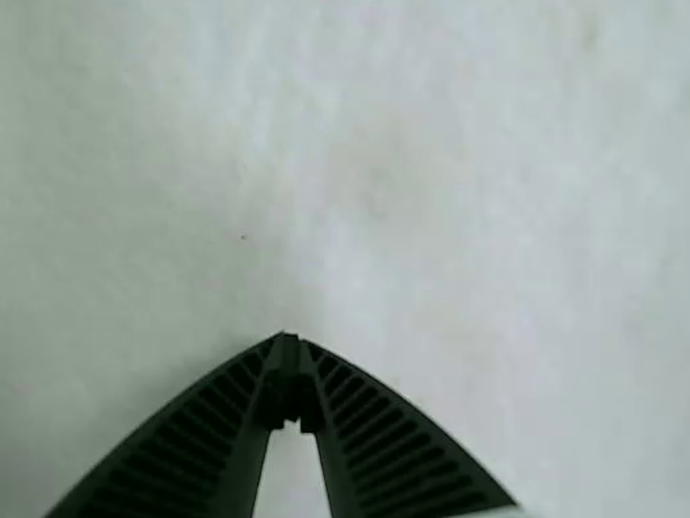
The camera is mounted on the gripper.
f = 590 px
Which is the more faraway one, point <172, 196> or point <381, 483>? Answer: point <172, 196>
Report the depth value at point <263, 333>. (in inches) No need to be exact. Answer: 5 in
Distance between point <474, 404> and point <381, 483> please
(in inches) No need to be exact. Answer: 2 in
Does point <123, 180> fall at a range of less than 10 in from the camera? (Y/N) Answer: Y
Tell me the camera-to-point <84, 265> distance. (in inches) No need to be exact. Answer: 5 in
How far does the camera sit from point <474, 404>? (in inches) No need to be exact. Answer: 5 in
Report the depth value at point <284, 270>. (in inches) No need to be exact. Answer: 5 in
